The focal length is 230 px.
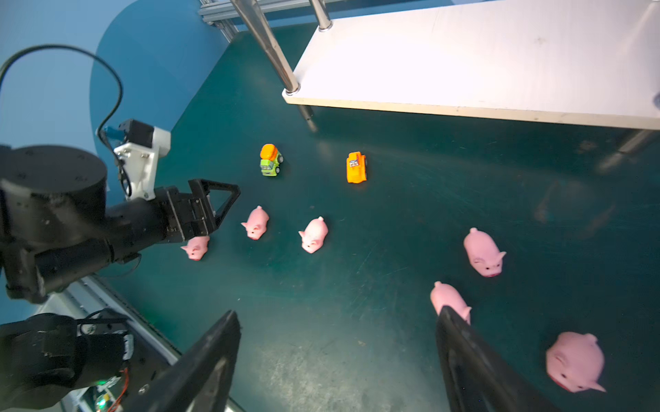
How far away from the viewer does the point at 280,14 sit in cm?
62.9

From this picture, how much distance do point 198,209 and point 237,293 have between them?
0.489 ft

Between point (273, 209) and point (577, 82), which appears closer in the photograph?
point (577, 82)

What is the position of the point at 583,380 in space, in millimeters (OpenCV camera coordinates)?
(217, 154, 200)

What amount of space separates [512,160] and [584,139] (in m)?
0.084

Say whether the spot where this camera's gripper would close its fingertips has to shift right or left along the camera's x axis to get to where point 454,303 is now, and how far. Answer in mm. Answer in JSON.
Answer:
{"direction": "right", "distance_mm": 133}

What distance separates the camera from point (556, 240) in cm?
26.1

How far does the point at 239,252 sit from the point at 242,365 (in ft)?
0.495

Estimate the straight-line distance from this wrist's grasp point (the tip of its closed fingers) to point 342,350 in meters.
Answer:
0.232

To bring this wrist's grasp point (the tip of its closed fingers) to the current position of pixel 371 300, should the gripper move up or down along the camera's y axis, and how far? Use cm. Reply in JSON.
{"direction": "down", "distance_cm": 8.2}

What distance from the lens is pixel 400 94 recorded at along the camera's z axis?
0.339 meters

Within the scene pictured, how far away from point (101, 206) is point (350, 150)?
322 millimetres

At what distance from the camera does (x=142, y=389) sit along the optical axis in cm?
32.8

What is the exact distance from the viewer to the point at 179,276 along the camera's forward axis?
41.3 cm

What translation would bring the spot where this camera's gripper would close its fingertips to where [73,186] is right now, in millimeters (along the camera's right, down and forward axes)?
(-206, -53, 91)

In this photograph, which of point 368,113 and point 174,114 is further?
point 174,114

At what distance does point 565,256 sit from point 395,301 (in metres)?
0.189

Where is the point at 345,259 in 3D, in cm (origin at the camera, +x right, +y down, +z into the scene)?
(2.1, 9.2, 33.0)

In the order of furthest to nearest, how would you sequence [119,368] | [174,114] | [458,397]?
[174,114] > [119,368] > [458,397]

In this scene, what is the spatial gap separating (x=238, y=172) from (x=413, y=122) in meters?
0.349

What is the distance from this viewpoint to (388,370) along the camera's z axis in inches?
10.27

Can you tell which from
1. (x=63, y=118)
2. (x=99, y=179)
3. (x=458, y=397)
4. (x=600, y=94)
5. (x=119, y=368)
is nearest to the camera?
(x=458, y=397)

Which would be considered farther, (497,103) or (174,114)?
(174,114)

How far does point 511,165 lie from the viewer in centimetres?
31.0

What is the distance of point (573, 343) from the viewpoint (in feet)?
0.683

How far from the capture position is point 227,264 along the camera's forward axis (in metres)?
0.391

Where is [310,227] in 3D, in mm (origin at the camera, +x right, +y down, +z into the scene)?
(-31, 51, 341)
